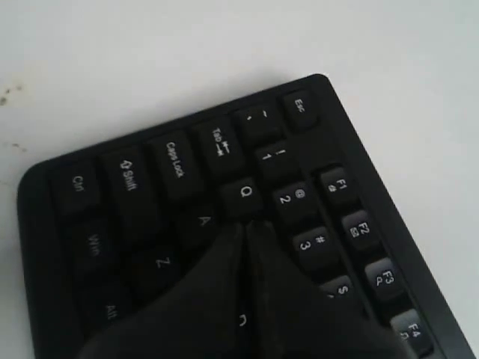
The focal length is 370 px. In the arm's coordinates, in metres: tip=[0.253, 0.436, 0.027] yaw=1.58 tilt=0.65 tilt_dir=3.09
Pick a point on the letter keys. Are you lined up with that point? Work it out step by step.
Letter keys: pixel (246, 191)
Going straight down, the gripper lands at: (236, 269)
Gap right in the picture ≈ 0.002 m
Gap up in the picture ≈ 0.029 m
Picture right, in the arm's axes = (cos(yaw), sin(yaw)) = (cos(1.58), sin(1.58)) = (-0.009, 1.000)
Picture up, in the arm's axes = (-sin(yaw), cos(yaw)) = (-1.000, -0.009)
Move = gap right * picture right + gap up * picture up = 0.002 * (-0.009, 1.000) + 0.029 * (-1.000, -0.009) = (-0.029, 0.002) m
New position = tip + move = (0.253, 0.436) + (-0.029, 0.002) = (0.224, 0.438) m
Distance to move = sqrt((-0.029)^2 + 0.002^2) = 0.029 m
Lined up (within 0.02 m)? 0.029 >= 0.02, so no
